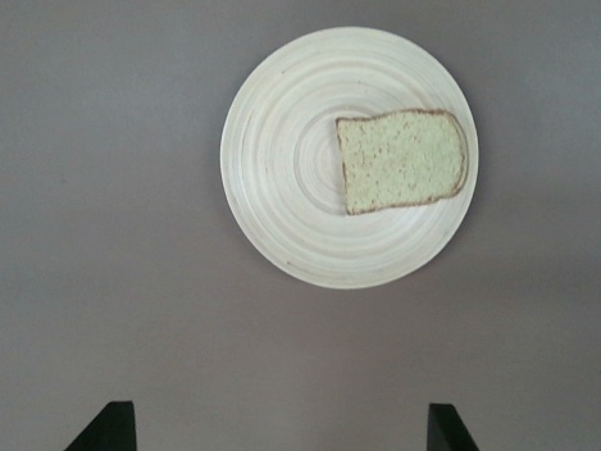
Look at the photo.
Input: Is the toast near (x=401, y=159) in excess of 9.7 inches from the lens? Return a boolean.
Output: true
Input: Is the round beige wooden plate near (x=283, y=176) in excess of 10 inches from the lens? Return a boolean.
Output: true
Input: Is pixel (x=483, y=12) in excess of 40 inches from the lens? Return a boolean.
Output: false
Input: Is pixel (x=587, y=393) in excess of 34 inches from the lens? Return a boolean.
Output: false
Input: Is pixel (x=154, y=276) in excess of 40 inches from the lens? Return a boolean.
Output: false
